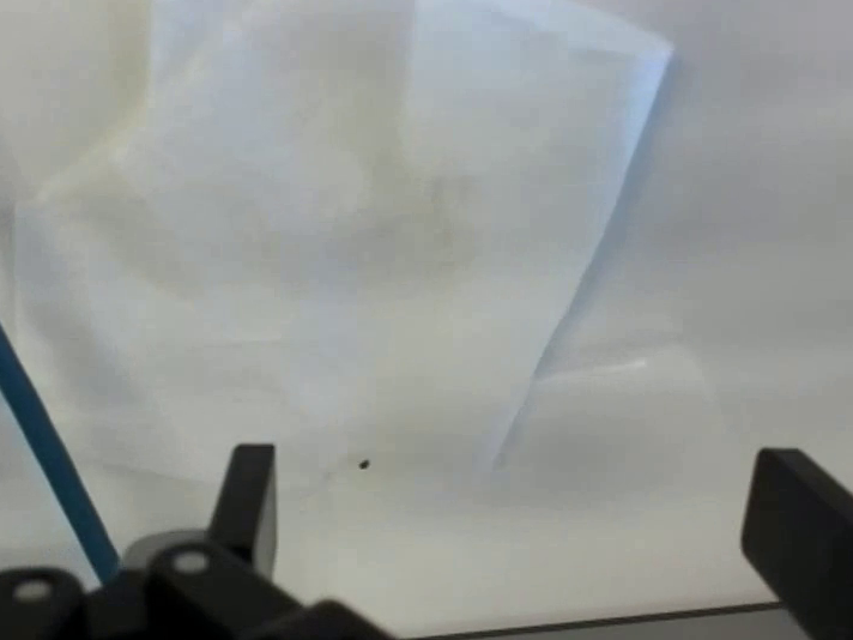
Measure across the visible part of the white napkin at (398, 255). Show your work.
Physical size ≈ 13.8 cm
Edge pixels: (101, 148), (562, 315)
Size in the image = sqrt((562 - 101)^2 + (315 - 148)^2) = 490 px
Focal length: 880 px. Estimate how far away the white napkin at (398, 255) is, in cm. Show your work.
Depth = focal length * physical size / size in the image = 880 * 13.8 / 490 = 24.8 cm
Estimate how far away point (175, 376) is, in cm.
28.4
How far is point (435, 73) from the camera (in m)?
0.22
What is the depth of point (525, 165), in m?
0.23
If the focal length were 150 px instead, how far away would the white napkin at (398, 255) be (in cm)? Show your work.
Depth = focal length * physical size / size in the image = 150 * 13.8 / 490 = 4.2 cm
